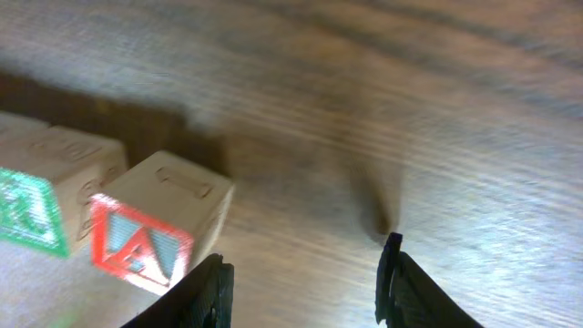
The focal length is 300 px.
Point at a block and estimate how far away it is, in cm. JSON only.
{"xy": [158, 210], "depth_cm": 8.6}
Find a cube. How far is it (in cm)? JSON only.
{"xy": [16, 126], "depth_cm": 10.5}
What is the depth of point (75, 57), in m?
0.10
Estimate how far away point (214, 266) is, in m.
0.08
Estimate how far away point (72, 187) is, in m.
0.09
